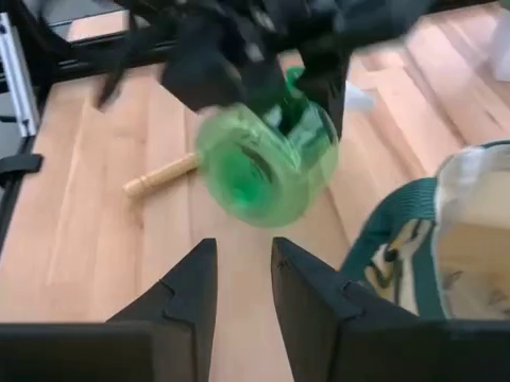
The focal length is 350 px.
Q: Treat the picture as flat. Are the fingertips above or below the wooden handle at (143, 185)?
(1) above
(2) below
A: (2) below
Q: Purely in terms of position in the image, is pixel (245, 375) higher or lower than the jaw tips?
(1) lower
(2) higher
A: (1) lower
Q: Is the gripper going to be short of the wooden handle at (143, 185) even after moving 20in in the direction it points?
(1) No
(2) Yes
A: (1) No
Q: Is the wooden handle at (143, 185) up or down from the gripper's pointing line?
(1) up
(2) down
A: (2) down
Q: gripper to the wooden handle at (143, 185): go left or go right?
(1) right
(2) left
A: (2) left
